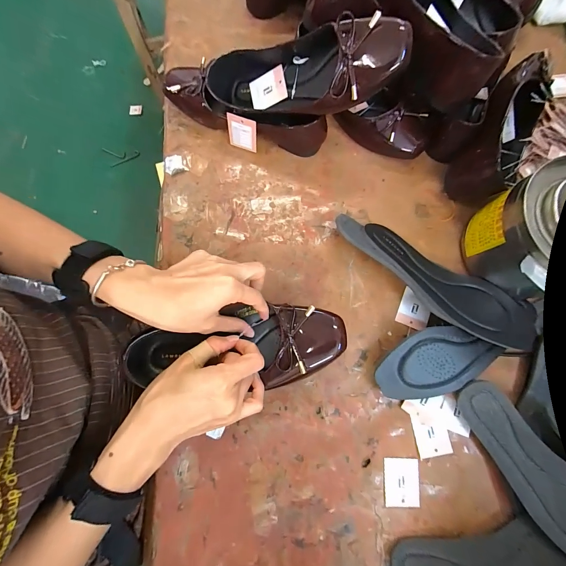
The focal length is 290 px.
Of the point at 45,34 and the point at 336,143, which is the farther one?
the point at 45,34

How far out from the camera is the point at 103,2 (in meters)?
1.391

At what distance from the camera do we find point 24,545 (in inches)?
8.51

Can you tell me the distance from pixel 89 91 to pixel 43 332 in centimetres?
144.1

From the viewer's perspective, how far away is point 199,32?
1.505ft

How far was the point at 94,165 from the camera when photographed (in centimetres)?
118.2

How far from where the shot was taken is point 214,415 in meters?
0.260

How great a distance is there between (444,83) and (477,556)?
20.91 inches

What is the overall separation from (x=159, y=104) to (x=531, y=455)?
1.506 metres

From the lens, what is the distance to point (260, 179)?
41.8 centimetres

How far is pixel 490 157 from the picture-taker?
35.9 cm

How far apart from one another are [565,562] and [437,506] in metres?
0.115

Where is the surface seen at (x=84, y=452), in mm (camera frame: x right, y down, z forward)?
(-191, 163, 282)

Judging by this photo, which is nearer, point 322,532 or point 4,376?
point 4,376

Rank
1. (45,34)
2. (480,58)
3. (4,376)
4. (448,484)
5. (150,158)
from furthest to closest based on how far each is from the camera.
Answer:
(45,34) > (150,158) > (448,484) > (480,58) > (4,376)

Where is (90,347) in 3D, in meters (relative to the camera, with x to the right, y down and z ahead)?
(-0.218, 0.073, 0.334)

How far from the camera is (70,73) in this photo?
1.287 m

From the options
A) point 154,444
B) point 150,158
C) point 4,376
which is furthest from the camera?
point 150,158

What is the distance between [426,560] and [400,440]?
117 millimetres

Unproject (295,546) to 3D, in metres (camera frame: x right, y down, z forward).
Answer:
(0.013, 0.294, 0.328)

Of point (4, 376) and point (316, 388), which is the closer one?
point (4, 376)

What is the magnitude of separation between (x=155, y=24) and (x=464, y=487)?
1677 mm

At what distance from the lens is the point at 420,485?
0.346 meters
